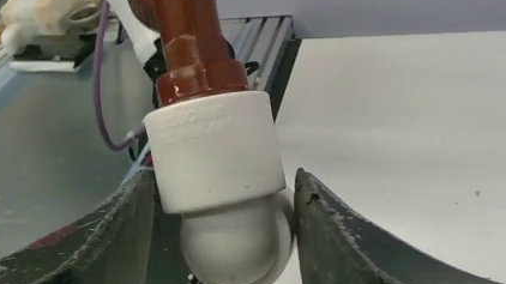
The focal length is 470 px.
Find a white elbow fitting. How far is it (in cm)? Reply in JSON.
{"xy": [215, 146], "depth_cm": 12.3}
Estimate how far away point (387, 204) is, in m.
0.450
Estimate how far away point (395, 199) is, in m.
0.451
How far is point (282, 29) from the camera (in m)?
0.752
